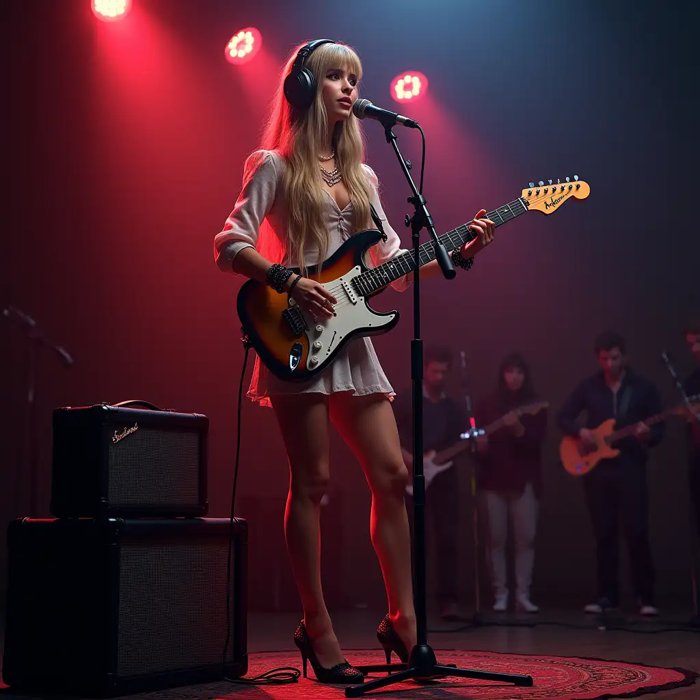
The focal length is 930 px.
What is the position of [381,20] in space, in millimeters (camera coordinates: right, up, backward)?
(210, 2174, -6137)

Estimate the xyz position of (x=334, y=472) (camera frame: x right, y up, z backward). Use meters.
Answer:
(-0.10, -0.82, -6.22)

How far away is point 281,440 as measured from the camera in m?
6.20

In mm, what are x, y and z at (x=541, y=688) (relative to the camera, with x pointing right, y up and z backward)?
(480, -846, -2330)

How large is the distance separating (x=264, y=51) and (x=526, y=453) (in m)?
3.02

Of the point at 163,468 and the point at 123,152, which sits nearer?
the point at 163,468

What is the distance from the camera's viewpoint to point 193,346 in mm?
6234

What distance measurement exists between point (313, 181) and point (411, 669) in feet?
4.42

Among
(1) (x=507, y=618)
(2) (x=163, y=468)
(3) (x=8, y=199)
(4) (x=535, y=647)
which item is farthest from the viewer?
(3) (x=8, y=199)

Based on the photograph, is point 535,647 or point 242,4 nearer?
point 535,647

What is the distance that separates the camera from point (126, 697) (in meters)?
2.30

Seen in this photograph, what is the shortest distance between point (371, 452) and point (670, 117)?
4.31m

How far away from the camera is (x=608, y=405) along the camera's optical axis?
5.20 m

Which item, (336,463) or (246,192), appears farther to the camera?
(336,463)

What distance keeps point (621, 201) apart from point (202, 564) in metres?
4.49

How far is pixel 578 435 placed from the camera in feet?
17.4

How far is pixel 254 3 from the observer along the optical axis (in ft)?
19.8

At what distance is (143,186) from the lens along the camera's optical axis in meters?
6.02

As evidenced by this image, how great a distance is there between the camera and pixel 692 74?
589 centimetres

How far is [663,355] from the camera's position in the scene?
473 cm

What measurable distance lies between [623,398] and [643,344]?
112 centimetres

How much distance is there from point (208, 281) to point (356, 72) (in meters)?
3.62

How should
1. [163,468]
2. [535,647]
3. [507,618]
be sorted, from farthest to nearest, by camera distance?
[507,618] → [535,647] → [163,468]
